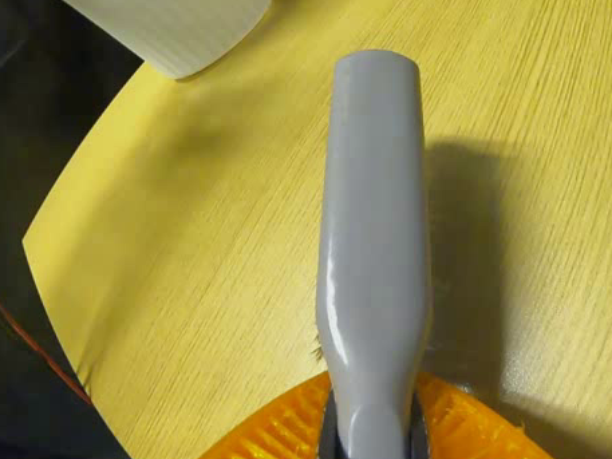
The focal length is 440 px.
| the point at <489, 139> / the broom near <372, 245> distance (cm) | 11.2 |
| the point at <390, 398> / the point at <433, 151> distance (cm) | 14.2 |
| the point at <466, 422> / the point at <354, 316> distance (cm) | 4.6 |
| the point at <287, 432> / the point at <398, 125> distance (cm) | 10.2 |
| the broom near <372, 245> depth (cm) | 11.4 |
